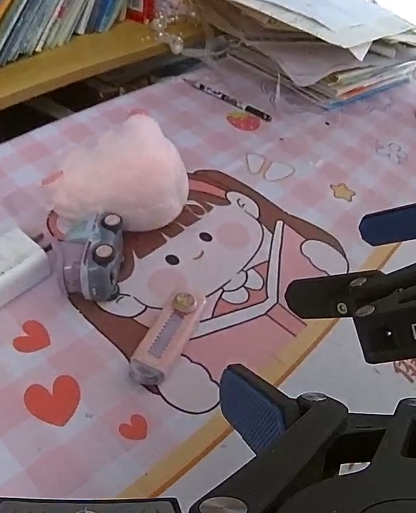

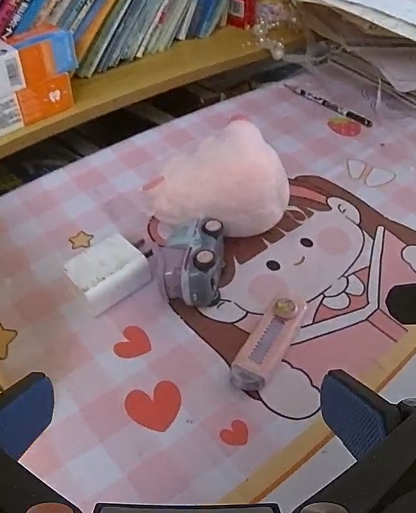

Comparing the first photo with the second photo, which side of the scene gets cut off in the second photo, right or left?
Right
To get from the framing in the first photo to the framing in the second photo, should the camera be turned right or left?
Left
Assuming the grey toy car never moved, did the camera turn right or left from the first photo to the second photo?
Left
